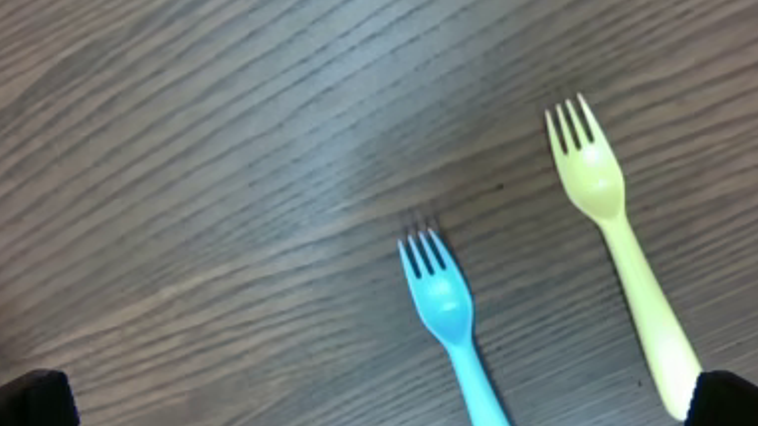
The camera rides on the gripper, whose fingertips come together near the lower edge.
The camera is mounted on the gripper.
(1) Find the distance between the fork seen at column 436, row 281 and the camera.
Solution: 29.5 cm
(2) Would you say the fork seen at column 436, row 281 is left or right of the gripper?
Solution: right
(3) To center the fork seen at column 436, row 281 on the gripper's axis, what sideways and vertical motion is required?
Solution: right 2.9 cm; down 9.6 cm
